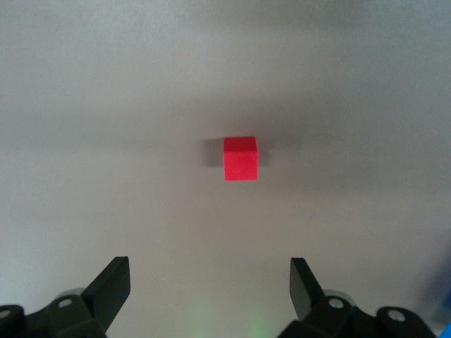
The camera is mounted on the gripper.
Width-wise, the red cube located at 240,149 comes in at 3cm.
